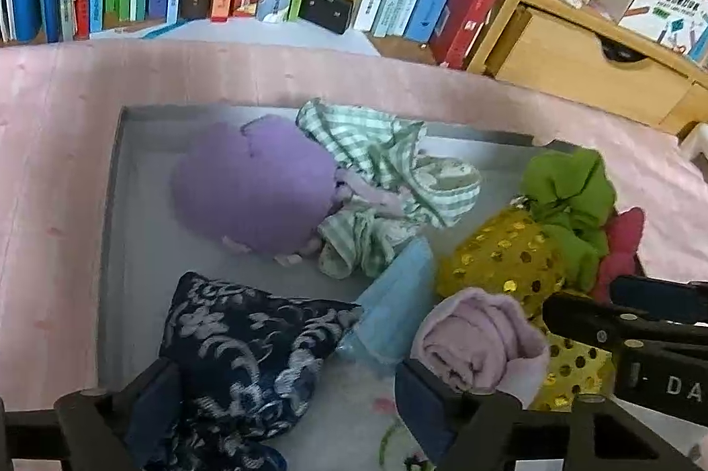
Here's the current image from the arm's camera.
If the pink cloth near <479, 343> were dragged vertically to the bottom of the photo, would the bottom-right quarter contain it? yes
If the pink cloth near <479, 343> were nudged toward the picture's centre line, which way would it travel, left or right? left
